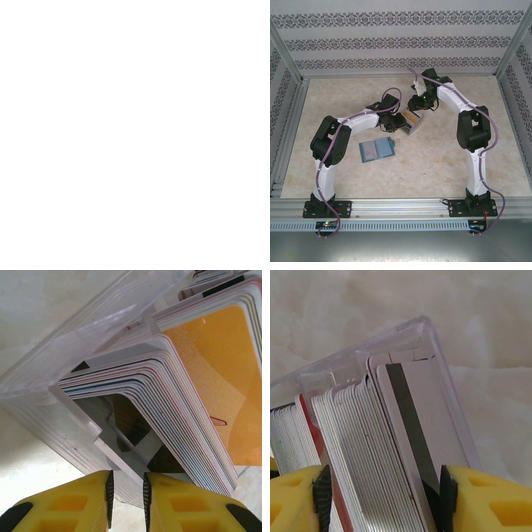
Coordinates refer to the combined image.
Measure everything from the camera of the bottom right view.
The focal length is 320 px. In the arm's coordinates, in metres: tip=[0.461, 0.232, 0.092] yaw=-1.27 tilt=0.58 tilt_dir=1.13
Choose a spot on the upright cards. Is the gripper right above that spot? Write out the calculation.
Upright cards: at (367, 470)
Where the gripper would land: (394, 472)
Gap right in the picture ≈ -0.011 m
Gap up in the picture ≈ -0.002 m
Picture right, in the arm's axes = (cos(yaw), sin(yaw)) = (cos(-1.27), sin(-1.27)) = (0.296, -0.955)
Picture up, in the arm's axes = (-sin(yaw), cos(yaw)) = (0.955, 0.296)
Move = gap right × picture right + gap up × picture up = -0.011 × (0.296, -0.955) + (-0.002) × (0.955, 0.296) = (-0.005, 0.010) m
Goal = tip + move = (0.461, 0.232) + (-0.005, 0.010) = (0.456, 0.242) m
Distance to move = √((-0.005)² + 0.010²) = 0.011 m
Lined up (within 0.02 m)? 0.011 < 0.02, so yes
